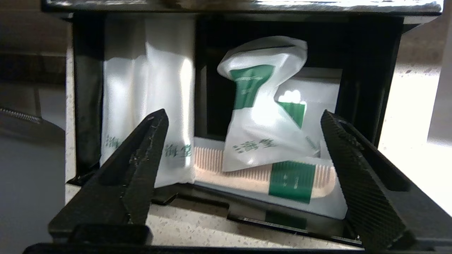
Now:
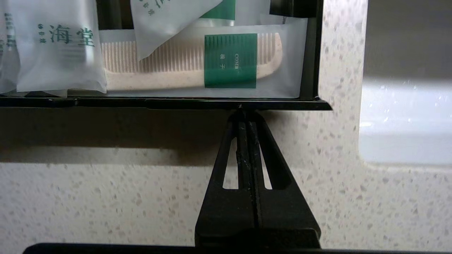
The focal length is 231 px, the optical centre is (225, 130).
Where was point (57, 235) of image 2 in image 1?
out of view
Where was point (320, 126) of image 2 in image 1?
hidden
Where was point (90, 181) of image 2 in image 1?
[173, 223]
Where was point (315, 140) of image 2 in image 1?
hidden
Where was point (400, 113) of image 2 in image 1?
out of view
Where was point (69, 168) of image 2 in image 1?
[160, 211]
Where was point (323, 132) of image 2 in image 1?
hidden
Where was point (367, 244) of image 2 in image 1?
out of view
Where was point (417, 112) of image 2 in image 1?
out of view
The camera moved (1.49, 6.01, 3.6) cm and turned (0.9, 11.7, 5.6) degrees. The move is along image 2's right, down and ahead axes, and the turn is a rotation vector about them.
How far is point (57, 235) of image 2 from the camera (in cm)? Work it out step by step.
In image 1: out of view, so can't triangulate
Depth by eye ≈ 17.0 cm
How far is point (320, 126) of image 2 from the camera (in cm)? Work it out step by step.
In image 1: hidden, so can't triangulate
Depth by eye ≈ 15.7 cm
